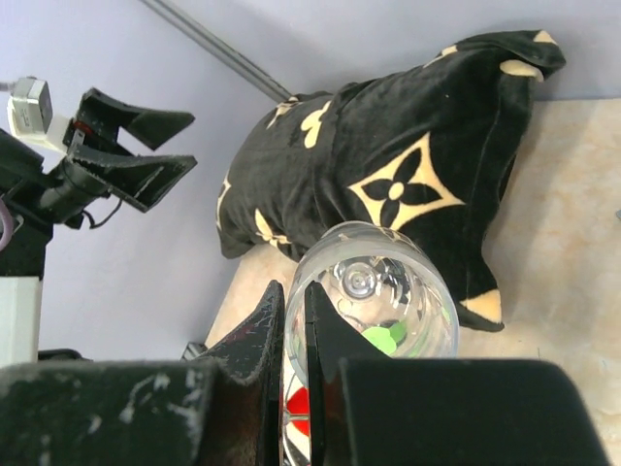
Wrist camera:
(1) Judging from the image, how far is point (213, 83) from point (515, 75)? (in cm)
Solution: Approximately 68.9 cm.
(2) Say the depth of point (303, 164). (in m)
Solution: The camera is 0.620 m from point (303, 164).
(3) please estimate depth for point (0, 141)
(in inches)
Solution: Maybe 15.8 in.
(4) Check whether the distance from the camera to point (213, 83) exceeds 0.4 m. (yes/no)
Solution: yes
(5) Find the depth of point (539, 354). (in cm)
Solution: Depth: 48.0 cm.
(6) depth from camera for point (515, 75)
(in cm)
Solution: 46.5 cm, roughly.
